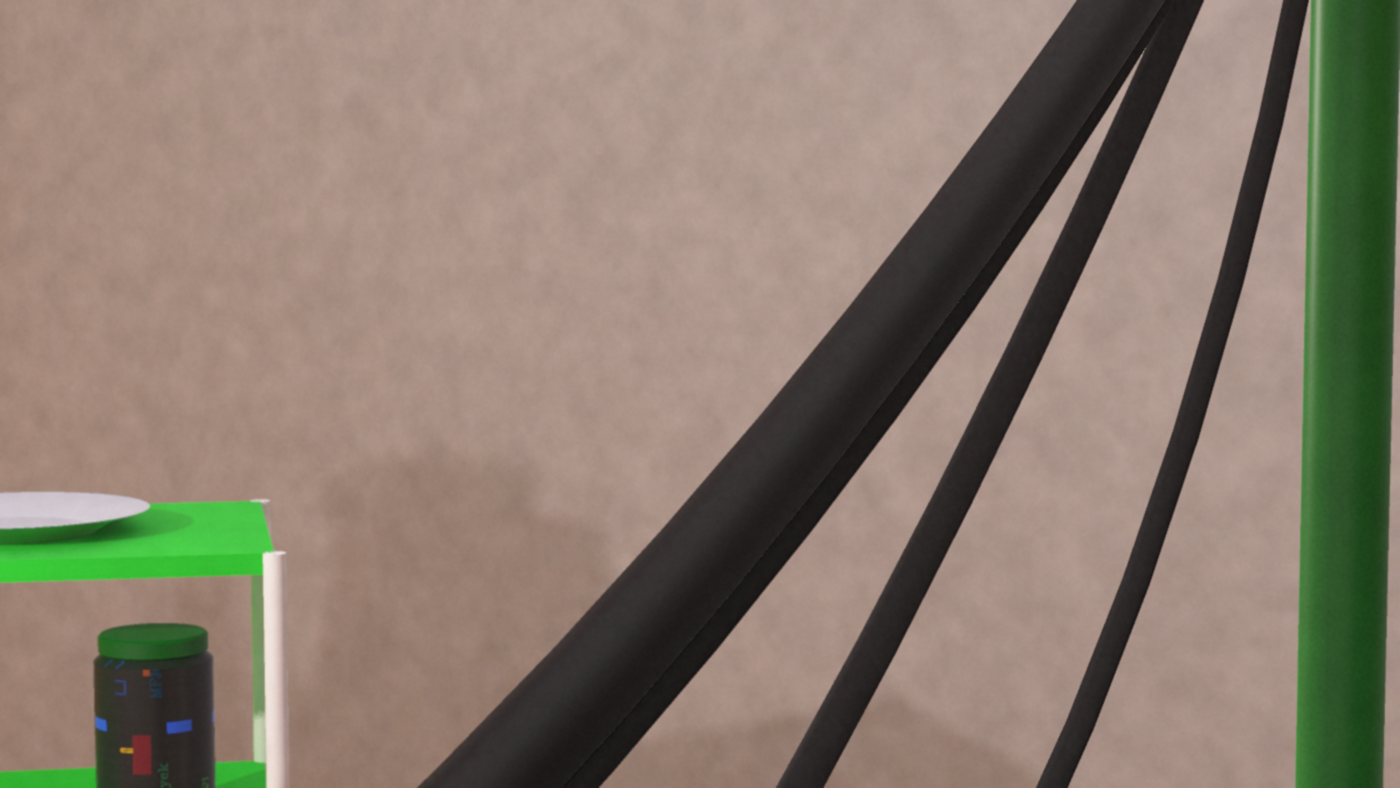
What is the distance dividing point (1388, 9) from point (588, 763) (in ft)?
0.903

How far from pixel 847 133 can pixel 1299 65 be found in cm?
60.5

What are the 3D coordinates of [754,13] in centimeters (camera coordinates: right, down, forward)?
(7.0, -48.9, 357.2)

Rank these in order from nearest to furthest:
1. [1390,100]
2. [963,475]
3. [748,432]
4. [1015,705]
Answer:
[748,432]
[963,475]
[1390,100]
[1015,705]

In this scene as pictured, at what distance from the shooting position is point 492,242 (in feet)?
12.598

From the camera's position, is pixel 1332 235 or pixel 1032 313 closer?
pixel 1032 313

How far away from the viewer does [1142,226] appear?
329.2 centimetres

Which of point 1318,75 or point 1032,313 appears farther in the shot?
point 1318,75

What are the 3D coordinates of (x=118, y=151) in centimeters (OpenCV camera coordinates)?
(-88.5, -36.9, 423.0)

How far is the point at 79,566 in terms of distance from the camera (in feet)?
6.436

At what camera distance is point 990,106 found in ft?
11.130

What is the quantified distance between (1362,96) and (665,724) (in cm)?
325.2

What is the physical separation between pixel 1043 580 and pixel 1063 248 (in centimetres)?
300.0

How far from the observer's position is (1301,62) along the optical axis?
3166 mm

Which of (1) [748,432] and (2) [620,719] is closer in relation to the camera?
(2) [620,719]

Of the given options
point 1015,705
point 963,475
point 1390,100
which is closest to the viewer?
point 963,475

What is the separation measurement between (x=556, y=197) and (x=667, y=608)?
345.3cm

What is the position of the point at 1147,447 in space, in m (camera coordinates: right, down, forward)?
(0.533, 0.064, 3.310)

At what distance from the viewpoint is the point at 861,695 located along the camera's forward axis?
0.383m

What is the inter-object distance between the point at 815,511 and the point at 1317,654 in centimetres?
20.8

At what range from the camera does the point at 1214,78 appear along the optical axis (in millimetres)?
3226

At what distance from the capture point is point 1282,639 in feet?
10.608

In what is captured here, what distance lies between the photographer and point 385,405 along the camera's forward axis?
397.1cm
